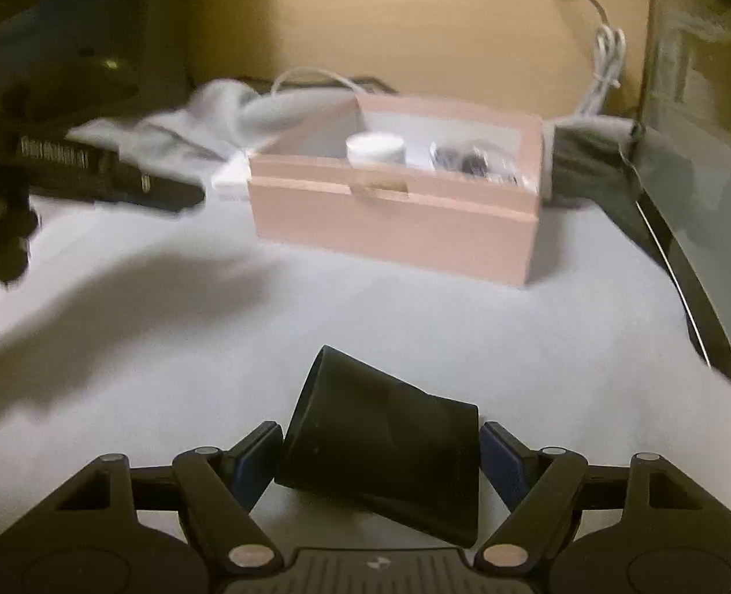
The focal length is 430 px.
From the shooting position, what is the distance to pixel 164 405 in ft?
0.639

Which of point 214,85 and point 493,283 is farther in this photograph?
point 214,85

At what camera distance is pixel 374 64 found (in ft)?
1.699

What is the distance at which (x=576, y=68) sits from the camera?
0.430 metres

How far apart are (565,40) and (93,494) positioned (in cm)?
57.2

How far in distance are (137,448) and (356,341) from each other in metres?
0.125

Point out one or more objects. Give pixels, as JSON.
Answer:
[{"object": "black nozzle", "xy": [382, 449]}]

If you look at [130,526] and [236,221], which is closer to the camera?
[130,526]

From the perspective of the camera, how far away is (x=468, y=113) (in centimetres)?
39.7

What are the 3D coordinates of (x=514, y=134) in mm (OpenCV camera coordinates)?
(143, -161, 389)

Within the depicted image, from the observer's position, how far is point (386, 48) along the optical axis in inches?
19.68

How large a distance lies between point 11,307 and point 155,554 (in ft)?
1.121

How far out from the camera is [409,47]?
19.32 inches

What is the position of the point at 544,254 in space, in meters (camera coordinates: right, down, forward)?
(0.131, -0.033, 0.301)

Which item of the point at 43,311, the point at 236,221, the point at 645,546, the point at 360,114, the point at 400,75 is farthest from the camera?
the point at 400,75

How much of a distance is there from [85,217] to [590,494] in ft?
1.604

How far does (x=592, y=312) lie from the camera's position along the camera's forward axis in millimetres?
244

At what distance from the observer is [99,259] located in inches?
12.59
